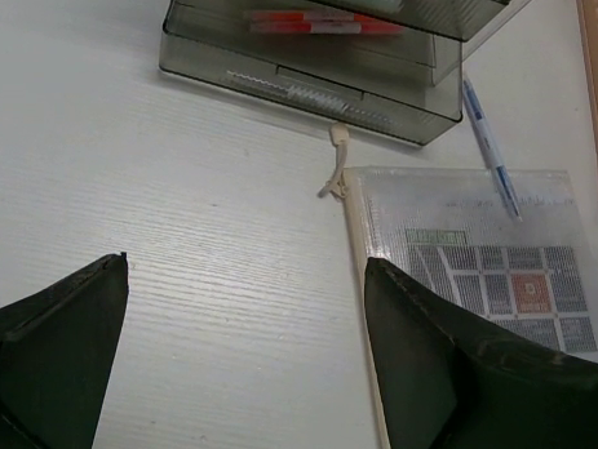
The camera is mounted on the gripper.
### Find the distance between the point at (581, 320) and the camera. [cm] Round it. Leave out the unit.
45

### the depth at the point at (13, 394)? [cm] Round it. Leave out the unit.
8

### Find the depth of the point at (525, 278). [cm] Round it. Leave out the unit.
45

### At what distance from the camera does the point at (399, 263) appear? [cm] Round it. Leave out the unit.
41

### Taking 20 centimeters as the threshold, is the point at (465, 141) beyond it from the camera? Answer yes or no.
yes

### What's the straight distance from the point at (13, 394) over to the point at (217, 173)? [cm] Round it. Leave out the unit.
31

